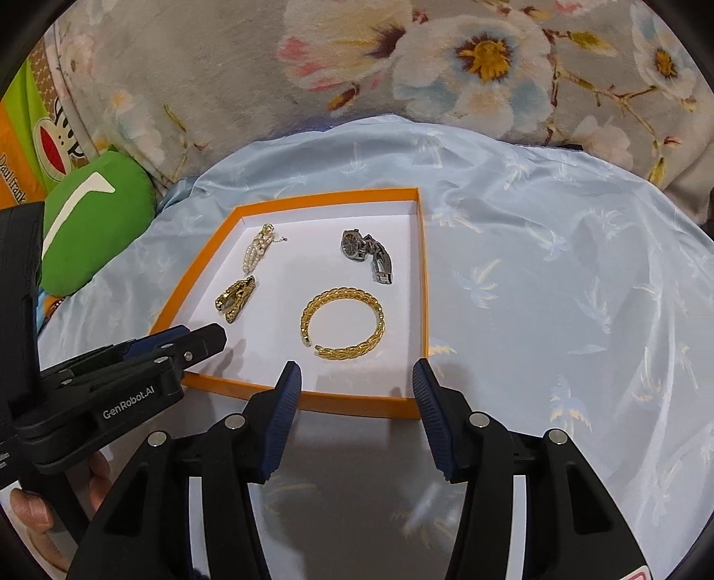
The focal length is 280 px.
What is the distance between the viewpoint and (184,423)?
154mm

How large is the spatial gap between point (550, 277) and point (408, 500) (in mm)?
196

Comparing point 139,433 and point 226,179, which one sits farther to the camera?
point 226,179

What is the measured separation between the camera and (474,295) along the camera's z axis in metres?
0.193

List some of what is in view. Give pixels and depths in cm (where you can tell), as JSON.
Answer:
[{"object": "orange-rimmed tray", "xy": [421, 286]}, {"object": "pearl bracelet", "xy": [257, 250]}, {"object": "floral blanket", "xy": [401, 58]}, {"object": "blue palm-print cloth", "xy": [558, 268], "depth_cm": 19.4}, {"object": "green dial", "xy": [366, 248], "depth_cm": 23.3}, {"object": "green cushion", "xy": [93, 223]}]

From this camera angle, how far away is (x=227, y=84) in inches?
10.93

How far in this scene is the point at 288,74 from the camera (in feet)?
0.889

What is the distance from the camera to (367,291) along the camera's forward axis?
0.694 feet

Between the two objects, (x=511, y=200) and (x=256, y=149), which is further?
(x=256, y=149)

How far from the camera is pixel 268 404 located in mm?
86

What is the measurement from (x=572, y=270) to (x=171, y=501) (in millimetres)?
288

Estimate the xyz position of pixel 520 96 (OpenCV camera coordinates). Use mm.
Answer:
(212, -267, 242)

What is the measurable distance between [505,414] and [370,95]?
1.251ft

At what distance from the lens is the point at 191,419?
0.156m

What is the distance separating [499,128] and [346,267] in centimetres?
30.0

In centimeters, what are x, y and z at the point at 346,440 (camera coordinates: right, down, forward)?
(-0.7, 7.8, 14.0)

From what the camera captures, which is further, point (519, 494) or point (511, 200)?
point (511, 200)

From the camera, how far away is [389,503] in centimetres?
11.3
